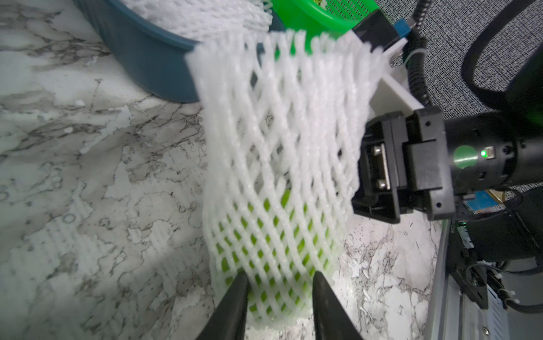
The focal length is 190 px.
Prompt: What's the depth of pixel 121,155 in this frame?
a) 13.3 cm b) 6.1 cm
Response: a

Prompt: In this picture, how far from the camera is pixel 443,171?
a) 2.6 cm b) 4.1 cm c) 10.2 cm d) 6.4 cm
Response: c

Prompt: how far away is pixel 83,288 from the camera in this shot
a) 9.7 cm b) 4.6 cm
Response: a

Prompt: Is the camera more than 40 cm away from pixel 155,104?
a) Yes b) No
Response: b

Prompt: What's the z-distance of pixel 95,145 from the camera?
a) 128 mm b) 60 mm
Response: a

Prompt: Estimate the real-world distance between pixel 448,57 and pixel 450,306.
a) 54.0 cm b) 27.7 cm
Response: a

